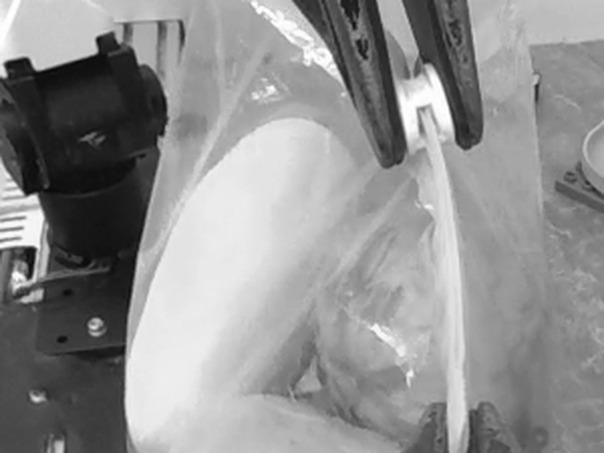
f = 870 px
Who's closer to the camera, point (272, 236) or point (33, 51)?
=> Point (272, 236).
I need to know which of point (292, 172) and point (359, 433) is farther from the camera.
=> Point (292, 172).
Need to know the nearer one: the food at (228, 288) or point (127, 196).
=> The food at (228, 288).
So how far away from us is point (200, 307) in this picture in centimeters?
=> 23.7 centimetres.
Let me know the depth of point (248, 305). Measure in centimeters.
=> 23.2 centimetres.
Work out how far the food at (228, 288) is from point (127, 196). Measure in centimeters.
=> 33.9 centimetres.
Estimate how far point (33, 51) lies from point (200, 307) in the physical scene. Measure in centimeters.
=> 29.2 centimetres.
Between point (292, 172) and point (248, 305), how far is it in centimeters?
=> 3.9 centimetres.
